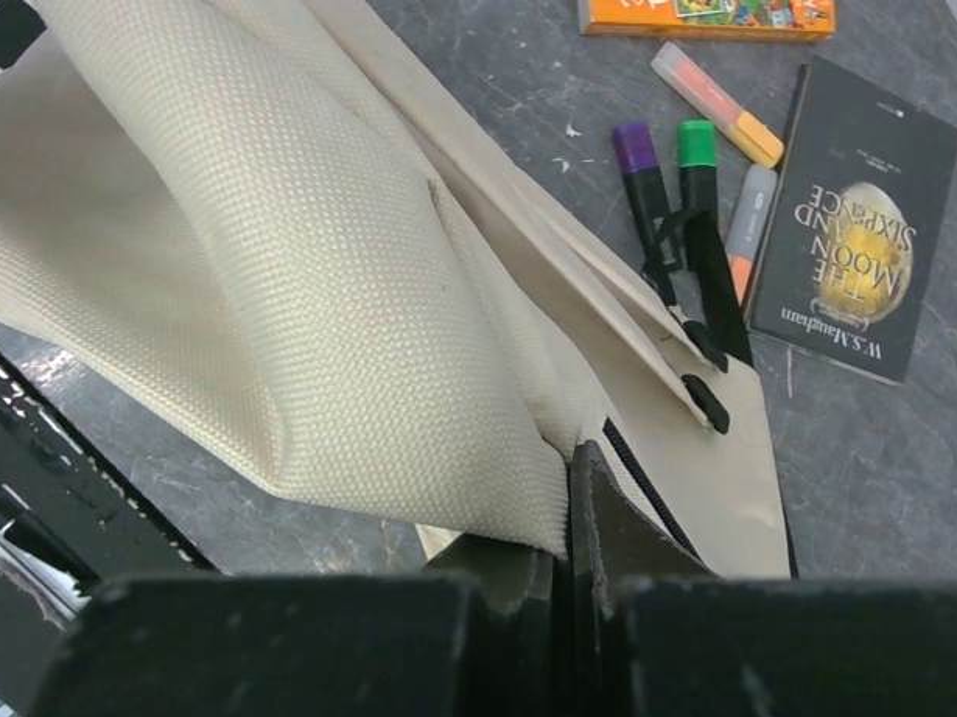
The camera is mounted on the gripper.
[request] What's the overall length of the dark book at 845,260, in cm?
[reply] Somewhere around 22 cm.
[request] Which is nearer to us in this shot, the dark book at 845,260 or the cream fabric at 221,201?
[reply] The cream fabric is closer to the camera.
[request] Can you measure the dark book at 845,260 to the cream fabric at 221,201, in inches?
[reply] It's about 20 in.
